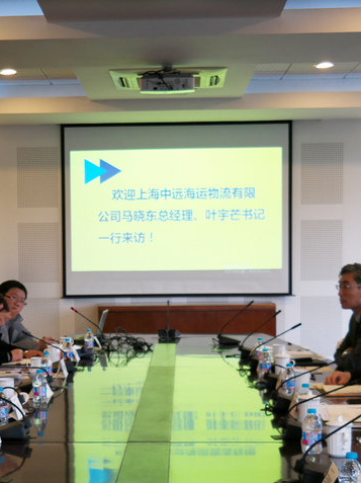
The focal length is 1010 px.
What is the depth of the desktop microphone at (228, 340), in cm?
780.0
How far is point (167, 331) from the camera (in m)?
8.275
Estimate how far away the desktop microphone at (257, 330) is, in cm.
647.1
